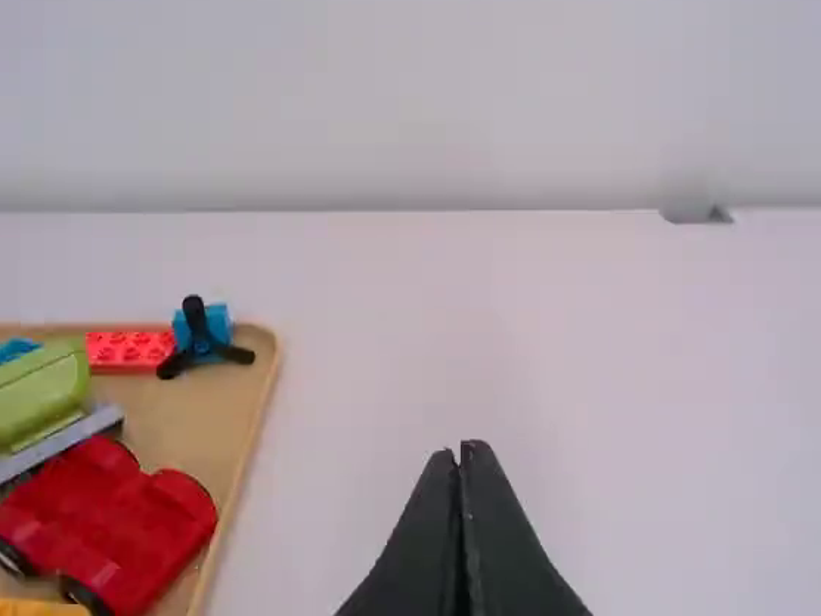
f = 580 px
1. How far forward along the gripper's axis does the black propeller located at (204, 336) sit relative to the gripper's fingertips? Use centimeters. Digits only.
23.7
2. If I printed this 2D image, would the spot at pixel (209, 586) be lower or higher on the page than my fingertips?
lower
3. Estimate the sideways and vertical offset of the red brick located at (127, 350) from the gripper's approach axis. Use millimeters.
left 213, down 137
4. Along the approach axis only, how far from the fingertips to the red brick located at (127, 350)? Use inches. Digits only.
9.3
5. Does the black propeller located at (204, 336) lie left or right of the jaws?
left
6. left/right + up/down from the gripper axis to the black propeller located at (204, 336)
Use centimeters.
left 16.1, down 12.6
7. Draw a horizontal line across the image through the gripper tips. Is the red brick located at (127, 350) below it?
no
